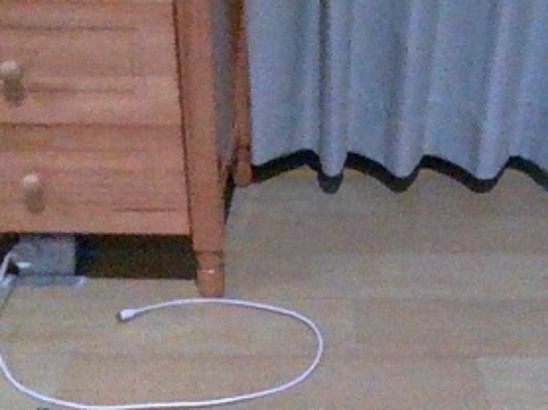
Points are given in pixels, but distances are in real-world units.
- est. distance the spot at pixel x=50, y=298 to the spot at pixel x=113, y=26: 40.7 centimeters
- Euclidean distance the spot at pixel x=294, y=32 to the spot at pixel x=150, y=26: 35.0 centimeters
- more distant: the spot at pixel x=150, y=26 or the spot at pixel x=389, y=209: The spot at pixel x=389, y=209
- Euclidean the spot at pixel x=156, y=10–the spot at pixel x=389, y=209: 56.6 centimeters
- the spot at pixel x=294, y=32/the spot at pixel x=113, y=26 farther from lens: The spot at pixel x=294, y=32
